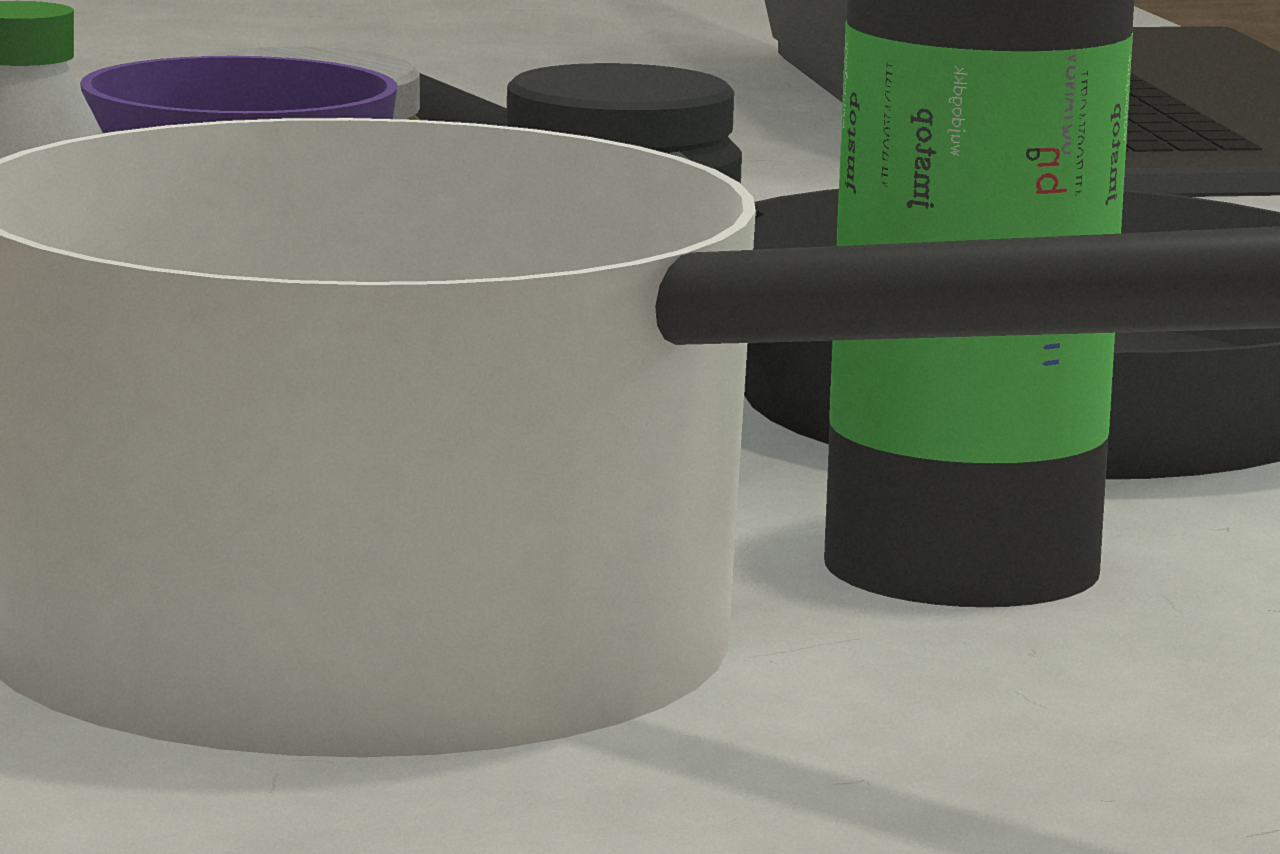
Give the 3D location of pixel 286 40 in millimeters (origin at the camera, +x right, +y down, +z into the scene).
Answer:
(-165, -181, 1903)

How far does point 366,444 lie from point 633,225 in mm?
177

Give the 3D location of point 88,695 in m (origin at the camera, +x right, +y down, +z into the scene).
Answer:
(-0.132, 0.064, 0.975)

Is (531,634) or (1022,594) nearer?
(531,634)

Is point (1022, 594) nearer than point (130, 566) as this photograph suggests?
No

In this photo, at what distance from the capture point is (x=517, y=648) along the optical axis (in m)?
0.962

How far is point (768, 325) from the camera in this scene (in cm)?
94.6

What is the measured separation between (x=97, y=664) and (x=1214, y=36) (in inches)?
41.45

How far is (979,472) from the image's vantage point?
1.075m

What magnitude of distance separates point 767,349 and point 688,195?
0.167 m

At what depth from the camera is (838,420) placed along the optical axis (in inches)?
43.26

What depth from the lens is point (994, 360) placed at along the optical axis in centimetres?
106.7

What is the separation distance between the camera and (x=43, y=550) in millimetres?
975

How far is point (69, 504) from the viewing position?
96.4 cm

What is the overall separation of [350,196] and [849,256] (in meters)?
0.227

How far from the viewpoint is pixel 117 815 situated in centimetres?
91.7

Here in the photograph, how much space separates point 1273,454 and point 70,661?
16.41 inches

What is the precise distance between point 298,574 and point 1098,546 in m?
0.261

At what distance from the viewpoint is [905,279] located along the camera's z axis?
0.921 metres

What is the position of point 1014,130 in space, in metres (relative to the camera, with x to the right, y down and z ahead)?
(0.097, -0.077, 1.051)
